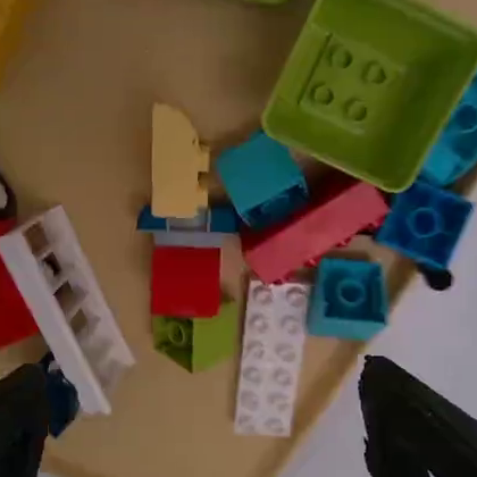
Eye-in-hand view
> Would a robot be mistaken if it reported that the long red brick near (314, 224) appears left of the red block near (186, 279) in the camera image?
Yes
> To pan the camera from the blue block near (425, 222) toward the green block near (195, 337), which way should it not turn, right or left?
Right
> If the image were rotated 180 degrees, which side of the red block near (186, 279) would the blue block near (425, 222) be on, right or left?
Left
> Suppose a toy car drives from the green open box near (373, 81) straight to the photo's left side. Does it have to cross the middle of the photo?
Yes
